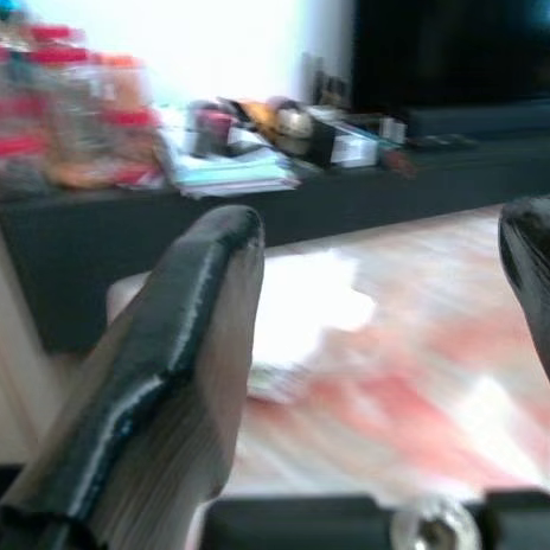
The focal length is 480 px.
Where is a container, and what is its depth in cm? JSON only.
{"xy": [13, 161], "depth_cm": 84.9}
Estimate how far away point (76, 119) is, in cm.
90.6
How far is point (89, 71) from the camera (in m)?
0.878
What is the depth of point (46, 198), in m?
0.884
